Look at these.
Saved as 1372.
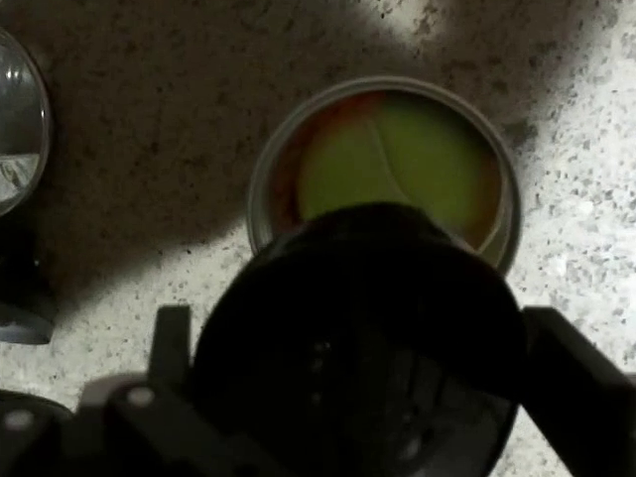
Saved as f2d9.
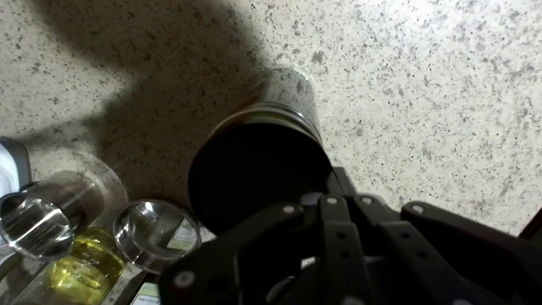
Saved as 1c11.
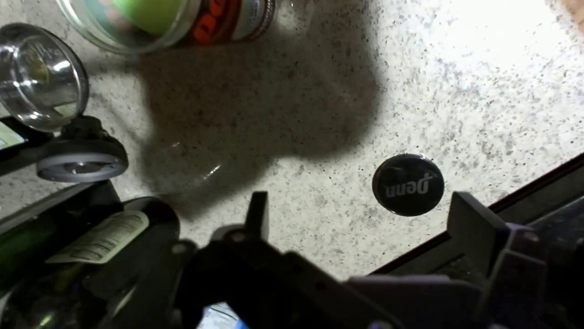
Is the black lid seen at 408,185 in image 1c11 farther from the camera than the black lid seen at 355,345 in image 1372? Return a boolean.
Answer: true
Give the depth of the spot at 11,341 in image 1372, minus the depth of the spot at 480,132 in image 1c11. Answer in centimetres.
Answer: 11.2
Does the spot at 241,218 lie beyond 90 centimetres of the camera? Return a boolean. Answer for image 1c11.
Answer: false
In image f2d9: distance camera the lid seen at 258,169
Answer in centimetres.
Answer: 17.0
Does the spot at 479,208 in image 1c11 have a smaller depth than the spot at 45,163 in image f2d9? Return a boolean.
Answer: true
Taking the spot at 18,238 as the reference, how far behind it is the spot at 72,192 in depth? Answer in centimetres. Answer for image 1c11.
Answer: 8.4
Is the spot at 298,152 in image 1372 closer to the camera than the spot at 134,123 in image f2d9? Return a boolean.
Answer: true
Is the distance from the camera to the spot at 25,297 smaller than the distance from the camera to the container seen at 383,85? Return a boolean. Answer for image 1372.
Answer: false
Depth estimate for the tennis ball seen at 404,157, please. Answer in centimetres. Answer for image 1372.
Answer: 22.1
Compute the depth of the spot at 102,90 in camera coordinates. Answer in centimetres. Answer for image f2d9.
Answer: 40.3
